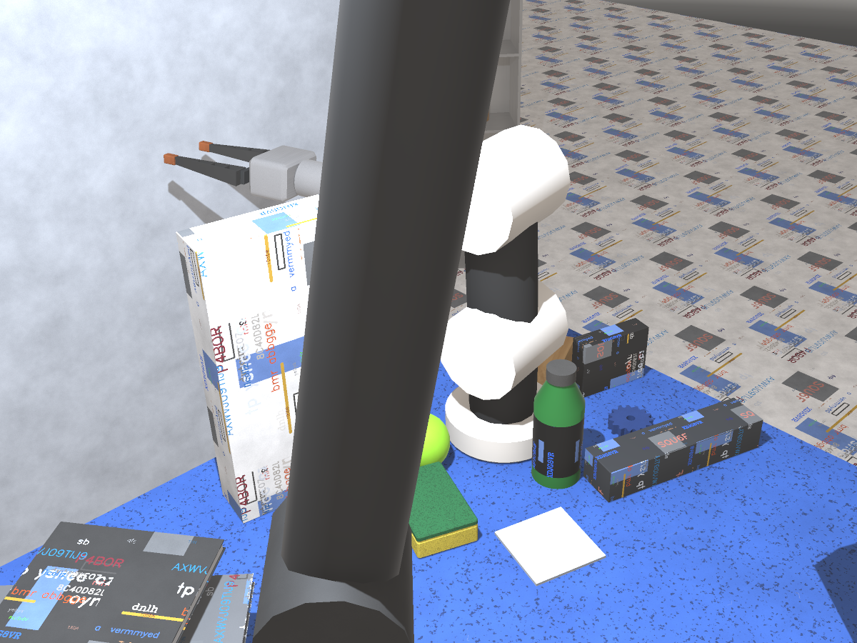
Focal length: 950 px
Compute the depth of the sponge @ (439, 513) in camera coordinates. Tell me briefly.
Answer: Measured from the camera, the sponge @ (439, 513) is 92.2cm away.
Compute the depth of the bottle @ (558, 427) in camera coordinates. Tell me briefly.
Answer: Measured from the camera, the bottle @ (558, 427) is 94.9cm away.
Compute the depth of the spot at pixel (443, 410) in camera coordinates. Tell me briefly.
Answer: Measured from the camera, the spot at pixel (443, 410) is 111.4cm away.
